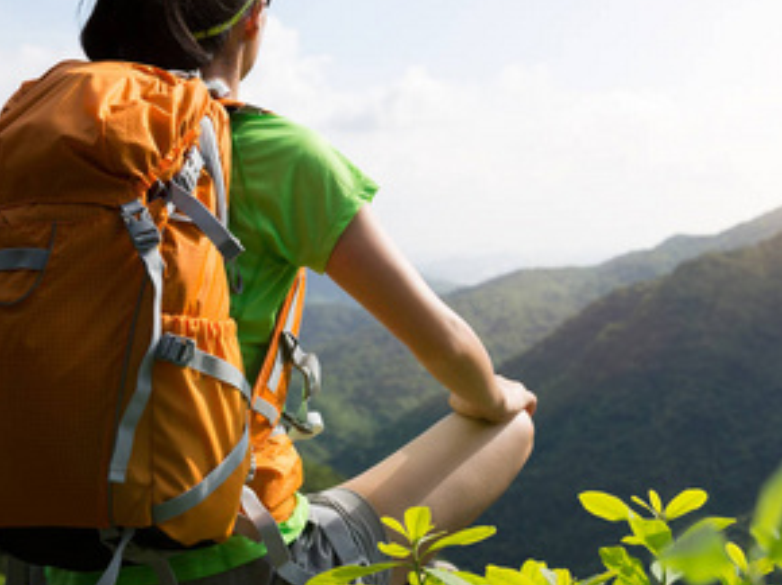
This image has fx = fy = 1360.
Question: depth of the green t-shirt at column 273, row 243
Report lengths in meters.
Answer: 1.54 m.

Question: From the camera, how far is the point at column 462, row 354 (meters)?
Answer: 1.62 m.

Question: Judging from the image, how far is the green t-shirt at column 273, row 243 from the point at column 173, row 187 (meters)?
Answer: 0.15 m.

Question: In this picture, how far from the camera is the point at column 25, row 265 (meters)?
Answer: 1.38 m.

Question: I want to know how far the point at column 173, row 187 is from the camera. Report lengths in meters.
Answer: 1.43 m.

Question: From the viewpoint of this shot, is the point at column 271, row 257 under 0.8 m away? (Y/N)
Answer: N.

